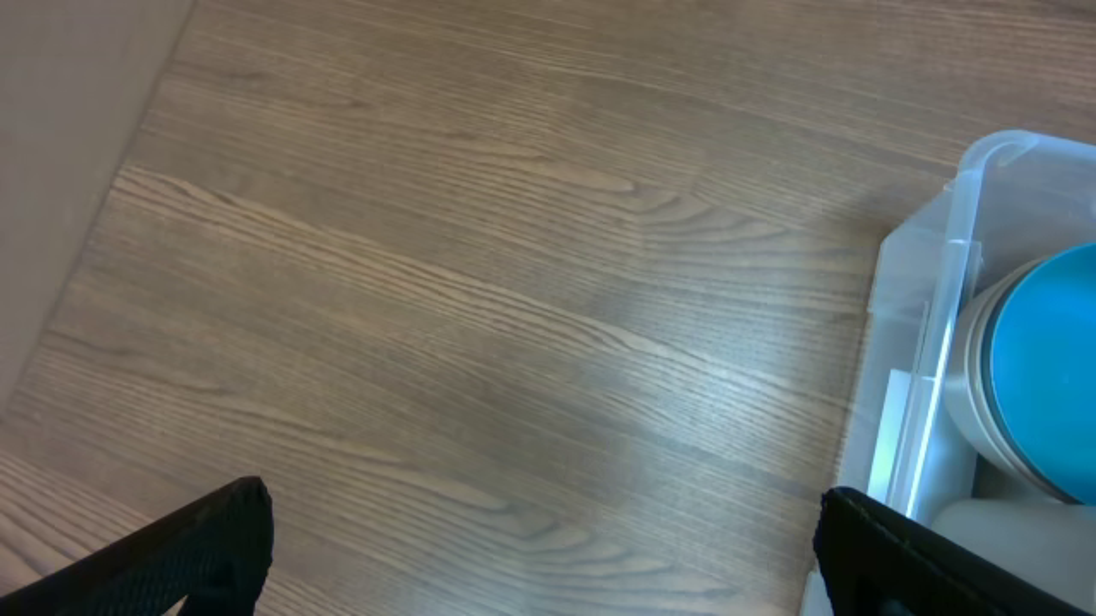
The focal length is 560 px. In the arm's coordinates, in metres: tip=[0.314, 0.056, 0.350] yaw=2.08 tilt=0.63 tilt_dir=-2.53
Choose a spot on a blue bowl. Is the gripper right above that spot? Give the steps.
Blue bowl: pixel (1045, 324)
Going straight down, the gripper lands at: (581, 425)
Gap right in the image ≈ 0.292 m
Gap up in the image ≈ 0.070 m
Image right, in the arm's axes = (cos(yaw), sin(yaw)) = (cos(2.08), sin(2.08)) = (-0.487, 0.873)
Image up, in the arm's axes = (-sin(yaw), cos(yaw)) = (-0.873, -0.487)
Move = gap right · image right + gap up · image up = 0.292 · (-0.487, 0.873) + 0.070 · (-0.873, -0.487) = (-0.203, 0.221) m
New position = tip + move = (0.314, 0.056) + (-0.203, 0.221) = (0.111, 0.277) m
Distance to move = √((-0.203)² + 0.221²) = 0.300 m
Lined up (within 0.02 m)? 0.300 ≥ 0.02, so no
